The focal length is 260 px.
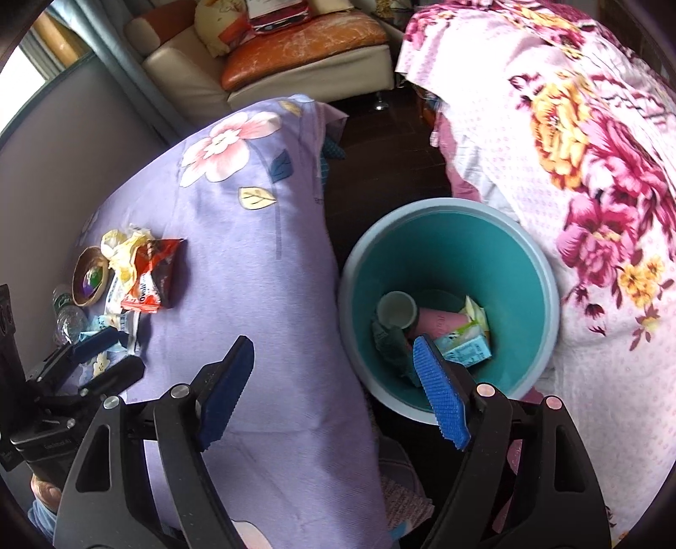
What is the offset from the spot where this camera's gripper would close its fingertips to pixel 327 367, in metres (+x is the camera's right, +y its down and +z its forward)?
(-0.006, 0.035, 0.059)

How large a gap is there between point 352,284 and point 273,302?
0.085m

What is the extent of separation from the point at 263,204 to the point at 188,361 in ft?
0.560

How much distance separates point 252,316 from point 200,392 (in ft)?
0.462

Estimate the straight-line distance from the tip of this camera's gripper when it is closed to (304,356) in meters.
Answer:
0.068

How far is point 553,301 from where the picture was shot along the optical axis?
0.623 ft

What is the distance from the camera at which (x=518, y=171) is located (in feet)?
0.842

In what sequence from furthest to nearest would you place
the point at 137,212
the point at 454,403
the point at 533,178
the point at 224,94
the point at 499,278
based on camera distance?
the point at 224,94
the point at 137,212
the point at 499,278
the point at 533,178
the point at 454,403

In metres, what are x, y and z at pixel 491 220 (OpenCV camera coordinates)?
(0.175, -0.059, 0.248)

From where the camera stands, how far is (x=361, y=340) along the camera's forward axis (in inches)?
10.45

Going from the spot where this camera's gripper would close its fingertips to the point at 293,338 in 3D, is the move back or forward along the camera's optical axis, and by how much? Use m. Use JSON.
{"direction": "forward", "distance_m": 0.065}

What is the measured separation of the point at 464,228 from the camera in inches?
11.05

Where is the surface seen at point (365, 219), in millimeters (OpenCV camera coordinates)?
(102, -174, 837)

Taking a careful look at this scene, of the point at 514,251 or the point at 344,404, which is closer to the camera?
the point at 344,404

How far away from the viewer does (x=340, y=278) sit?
268 mm

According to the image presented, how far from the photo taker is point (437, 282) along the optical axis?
15.87 inches

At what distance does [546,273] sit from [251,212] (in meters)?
0.313

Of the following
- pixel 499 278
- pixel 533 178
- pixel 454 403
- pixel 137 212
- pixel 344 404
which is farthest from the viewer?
pixel 137 212

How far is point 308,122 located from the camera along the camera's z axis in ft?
1.087

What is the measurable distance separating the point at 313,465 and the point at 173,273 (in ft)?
0.779

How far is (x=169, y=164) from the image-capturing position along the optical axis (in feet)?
1.123

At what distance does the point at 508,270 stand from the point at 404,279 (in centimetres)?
15.7

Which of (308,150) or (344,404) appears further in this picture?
(308,150)

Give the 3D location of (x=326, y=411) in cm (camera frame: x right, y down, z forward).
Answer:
(-0.6, 10.1, 17.1)

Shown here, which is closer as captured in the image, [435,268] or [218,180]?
[218,180]

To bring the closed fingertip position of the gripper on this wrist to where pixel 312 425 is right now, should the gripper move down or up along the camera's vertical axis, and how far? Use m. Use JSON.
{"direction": "down", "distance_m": 0.075}

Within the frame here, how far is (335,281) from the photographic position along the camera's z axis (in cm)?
25.8
